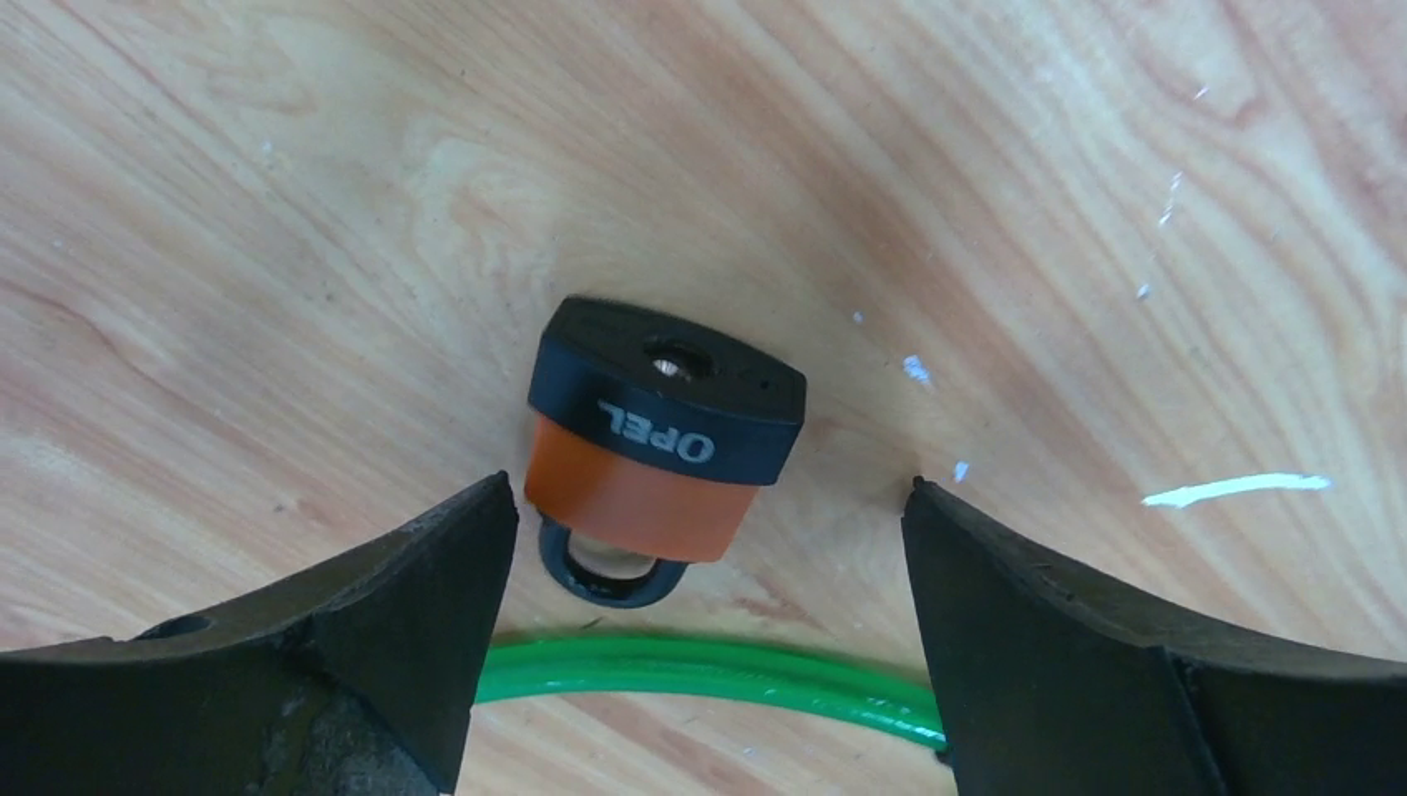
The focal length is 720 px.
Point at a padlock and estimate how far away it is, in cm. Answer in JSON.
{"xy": [666, 405], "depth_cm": 11.6}
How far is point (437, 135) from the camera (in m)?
0.12
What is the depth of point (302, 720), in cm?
7.0
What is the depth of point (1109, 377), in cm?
13.3
